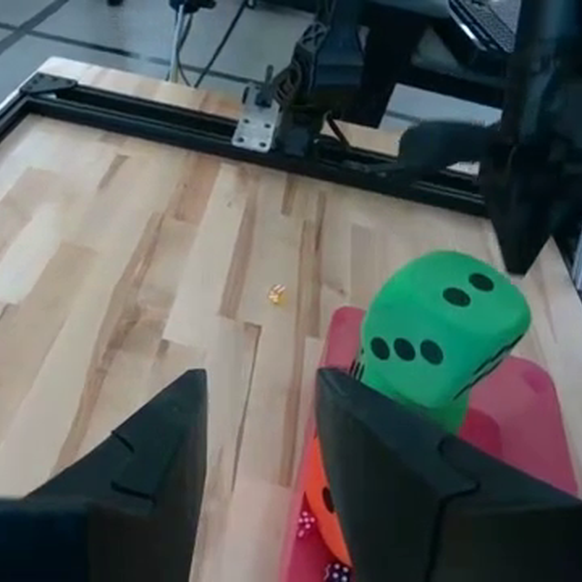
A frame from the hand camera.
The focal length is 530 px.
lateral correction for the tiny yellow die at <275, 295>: right 4.7 centimetres
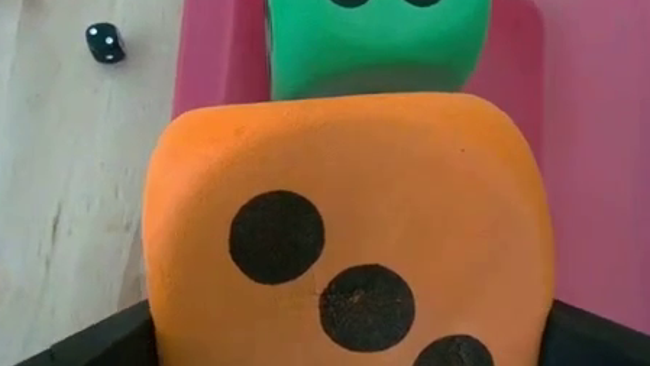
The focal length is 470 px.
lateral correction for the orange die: left 0.3 centimetres
